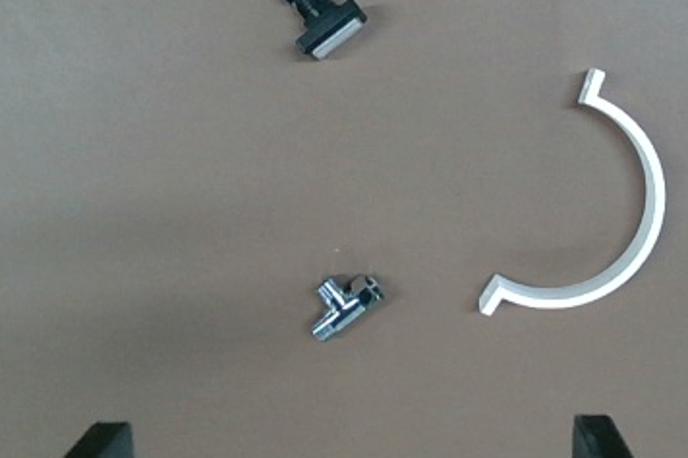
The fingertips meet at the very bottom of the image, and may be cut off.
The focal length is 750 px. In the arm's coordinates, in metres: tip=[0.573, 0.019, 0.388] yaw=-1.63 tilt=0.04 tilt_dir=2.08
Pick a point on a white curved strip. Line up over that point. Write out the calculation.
White curved strip: at (503, 290)
Where the gripper would land: (409, 178)
Gap right in the picture ≈ 0.068 m
Gap up in the picture ≈ -0.082 m
Picture right, in the arm's axes = (cos(yaw), sin(yaw)) = (cos(-1.63), sin(-1.63)) = (-0.059, -0.998)
Picture up, in the arm's axes = (-sin(yaw), cos(yaw)) = (0.998, -0.059)
Move = gap right * picture right + gap up * picture up = 0.068 * (-0.059, -0.998) + (-0.082) * (0.998, -0.059) = (-0.086, -0.063) m
New position = tip + move = (0.573, 0.019) + (-0.086, -0.063) = (0.487, -0.044) m
Length of the move = sqrt((-0.086)^2 + (-0.063)^2) = 0.107 m
Lined up to begin with (within 0.02 m)? 0.107 >= 0.02, so no
